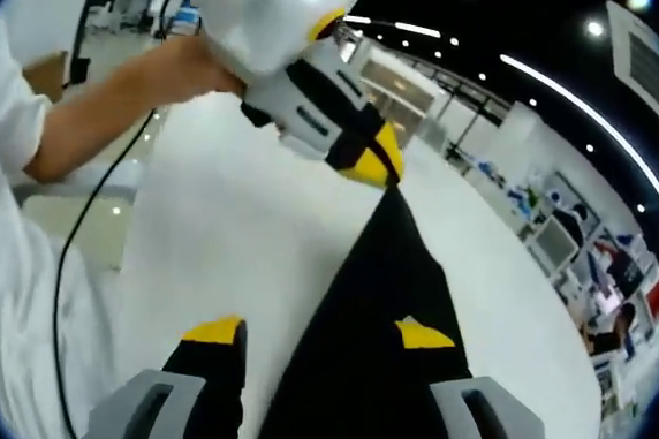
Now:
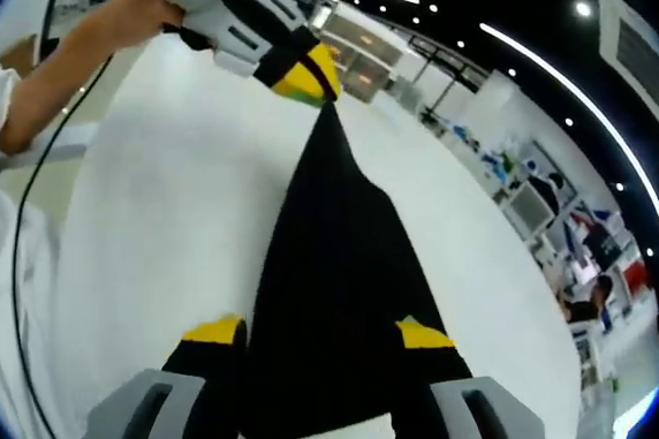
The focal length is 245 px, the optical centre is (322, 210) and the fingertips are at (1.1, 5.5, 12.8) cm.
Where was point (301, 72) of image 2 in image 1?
[369, 158]
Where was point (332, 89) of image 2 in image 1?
[395, 171]
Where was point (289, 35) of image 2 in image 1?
[357, 115]
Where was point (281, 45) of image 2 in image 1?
[350, 129]
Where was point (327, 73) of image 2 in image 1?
[392, 155]
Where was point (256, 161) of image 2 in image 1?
[310, 230]
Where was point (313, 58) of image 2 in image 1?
[380, 141]
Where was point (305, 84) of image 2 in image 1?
[373, 171]
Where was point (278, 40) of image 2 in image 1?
[347, 123]
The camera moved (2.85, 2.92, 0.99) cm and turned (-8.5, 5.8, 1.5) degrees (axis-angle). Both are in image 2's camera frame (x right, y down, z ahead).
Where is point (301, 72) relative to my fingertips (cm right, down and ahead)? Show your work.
Match in image 1: (369, 158)
Lens distortion: too large to triangulate
Depth ≈ 15.1 cm
Right of the camera ≈ -1.5 cm
Down from the camera ≈ -9.7 cm
From the fingertips = (right, down, depth) - fingertips = (-1.5, -9.7, 15.1) - (1.1, 5.5, 12.8) = (-2.6, -15.2, 2.3) cm
Between the fingers? no
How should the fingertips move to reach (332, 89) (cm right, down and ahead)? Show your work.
Match in image 1: (395, 171)
Lens distortion: too large to triangulate
Depth ≈ 16.9 cm
Right of the camera ≈ 0.7 cm
Down from the camera ≈ -9.2 cm
From the fingertips = (right, down, depth) - fingertips = (0.7, -9.2, 16.9) - (1.1, 5.5, 12.8) = (-0.4, -14.7, 4.1) cm
Between the fingers? no
